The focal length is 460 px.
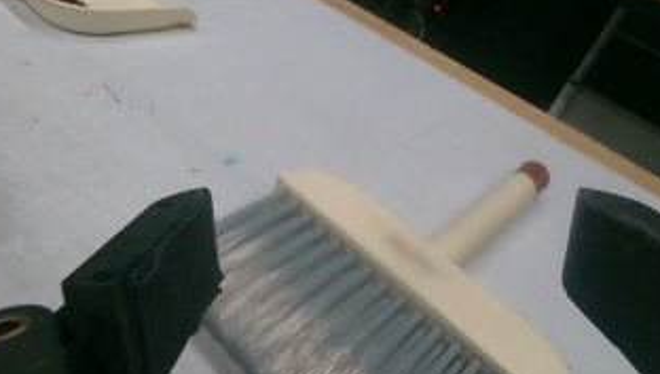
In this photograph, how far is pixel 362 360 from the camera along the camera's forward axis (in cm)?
16.6

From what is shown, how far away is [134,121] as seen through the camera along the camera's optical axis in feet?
0.876

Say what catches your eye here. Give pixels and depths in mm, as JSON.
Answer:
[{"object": "brush", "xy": [415, 305], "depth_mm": 188}]

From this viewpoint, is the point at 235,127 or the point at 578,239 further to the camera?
the point at 235,127

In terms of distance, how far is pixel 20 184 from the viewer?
0.211 metres

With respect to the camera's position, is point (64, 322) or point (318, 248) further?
point (318, 248)

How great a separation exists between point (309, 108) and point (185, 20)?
0.428 feet

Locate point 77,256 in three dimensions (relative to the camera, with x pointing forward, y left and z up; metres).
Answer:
(0.190, 0.102, -0.028)

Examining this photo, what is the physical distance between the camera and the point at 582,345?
0.725ft

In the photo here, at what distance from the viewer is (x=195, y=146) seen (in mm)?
264

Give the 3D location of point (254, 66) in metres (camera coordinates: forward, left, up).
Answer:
(0.356, 0.057, 0.092)

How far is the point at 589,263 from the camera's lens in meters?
0.089

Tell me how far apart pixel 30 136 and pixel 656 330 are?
0.266 meters

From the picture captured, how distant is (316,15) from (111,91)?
25.0 centimetres

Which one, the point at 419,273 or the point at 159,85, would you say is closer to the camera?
the point at 419,273

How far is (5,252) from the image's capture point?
18.4cm

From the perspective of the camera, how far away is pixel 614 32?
1378mm

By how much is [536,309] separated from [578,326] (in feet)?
0.078
